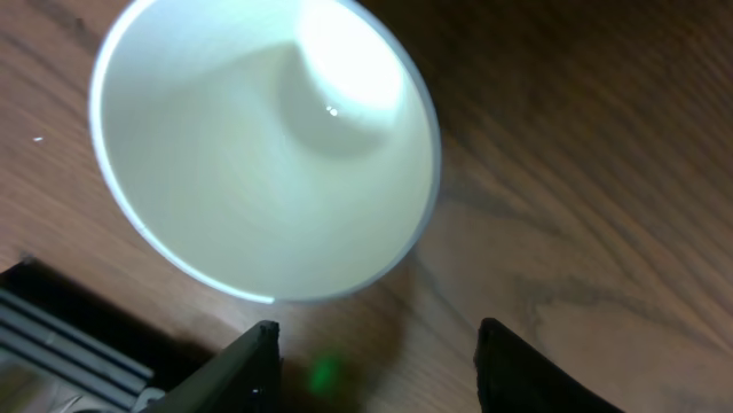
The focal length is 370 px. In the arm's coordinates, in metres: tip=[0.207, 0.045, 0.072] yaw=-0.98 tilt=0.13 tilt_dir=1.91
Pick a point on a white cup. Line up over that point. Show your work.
White cup: at (306, 158)
Spot straight below the gripper: (389, 203)
Offset right in the picture ~ -0.034 m
Offset up in the picture ~ 0.025 m
Picture right, in the arm's axes = (cos(yaw), sin(yaw)) = (cos(-0.98), sin(-0.98)) = (0.557, -0.830)
Picture up, in the arm's axes = (-sin(yaw), cos(yaw)) = (0.830, 0.557)
Move = offset right * picture right + offset up * picture up = -0.034 * (0.557, -0.830) + 0.025 * (0.830, 0.557) = (0.002, 0.042) m
Goal = tip + move = (0.207, 0.045) + (0.002, 0.042) = (0.209, 0.087) m
Distance to move = sqrt(0.002**2 + 0.042**2) = 0.042 m
Lined up before the move (within 0.02 m)? 0.042 >= 0.02, so no
